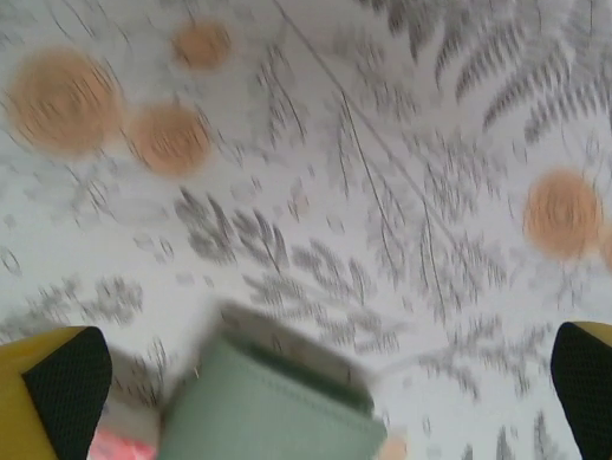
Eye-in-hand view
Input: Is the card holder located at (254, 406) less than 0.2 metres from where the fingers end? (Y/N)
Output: Y.
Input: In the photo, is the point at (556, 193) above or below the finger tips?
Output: Above.
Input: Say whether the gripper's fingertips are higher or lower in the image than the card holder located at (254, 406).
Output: Higher.
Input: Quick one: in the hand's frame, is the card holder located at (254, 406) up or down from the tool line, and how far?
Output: Down: 0.079 metres.
